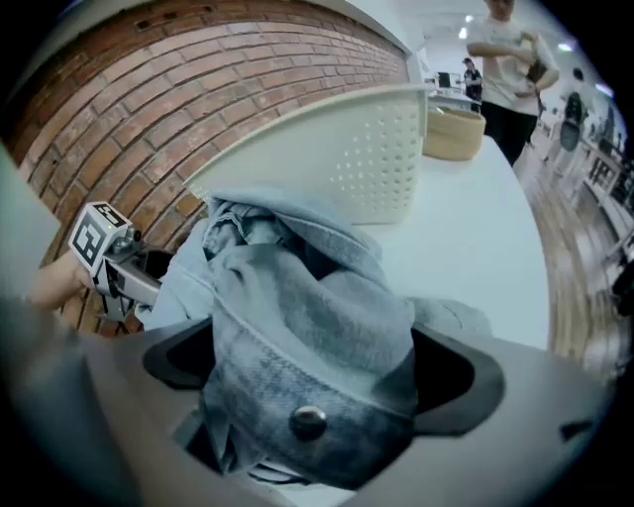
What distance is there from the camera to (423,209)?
0.517ft

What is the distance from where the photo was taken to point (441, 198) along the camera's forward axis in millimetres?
157

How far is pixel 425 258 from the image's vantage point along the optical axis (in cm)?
12.6

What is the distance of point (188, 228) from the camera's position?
1.049 feet

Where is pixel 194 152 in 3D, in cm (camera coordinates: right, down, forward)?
(-29.0, -24.4, 26.6)

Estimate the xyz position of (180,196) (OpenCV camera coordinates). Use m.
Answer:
(-0.323, -0.137, 0.281)

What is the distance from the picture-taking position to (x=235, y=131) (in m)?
0.315

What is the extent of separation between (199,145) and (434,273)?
50.8cm

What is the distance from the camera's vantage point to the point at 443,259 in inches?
4.66

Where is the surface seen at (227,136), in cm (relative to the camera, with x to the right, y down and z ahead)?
(-23.0, -31.3, 30.6)

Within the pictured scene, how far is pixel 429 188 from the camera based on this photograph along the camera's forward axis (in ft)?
0.565

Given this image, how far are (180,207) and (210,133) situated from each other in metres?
0.203

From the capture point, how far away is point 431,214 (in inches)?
5.90

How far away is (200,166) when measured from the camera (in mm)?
291
